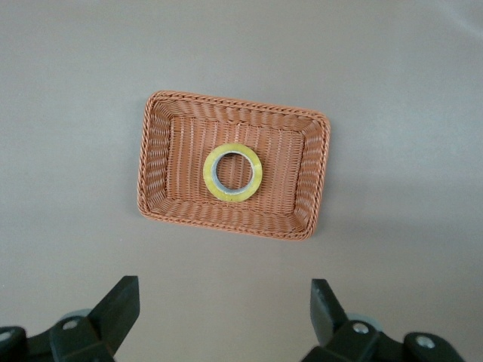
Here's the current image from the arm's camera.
The basket at pixel x=227, y=98: still ahead of the fingertips after they advance 8.1 inches in the direction they face? (Y/N)
Answer: Y
Going by the picture from the wrist, should the gripper shift up or shift down to point at the basket at pixel x=227, y=98? Tell me briefly.
Answer: Direction: up.
